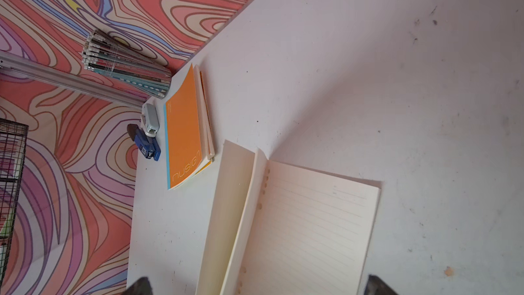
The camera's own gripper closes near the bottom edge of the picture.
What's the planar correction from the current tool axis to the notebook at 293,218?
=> right by 1.5 inches and down by 3.6 inches
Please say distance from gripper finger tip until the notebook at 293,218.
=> 7.2 inches
